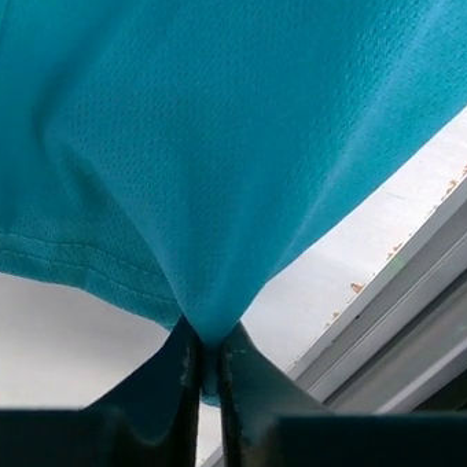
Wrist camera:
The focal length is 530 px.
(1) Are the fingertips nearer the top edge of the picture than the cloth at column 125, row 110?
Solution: No
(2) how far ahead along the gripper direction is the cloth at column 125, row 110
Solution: 0.6 inches
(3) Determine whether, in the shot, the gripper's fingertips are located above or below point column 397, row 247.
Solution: Below
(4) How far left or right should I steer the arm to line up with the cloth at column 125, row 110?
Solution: Left: 0.7 inches
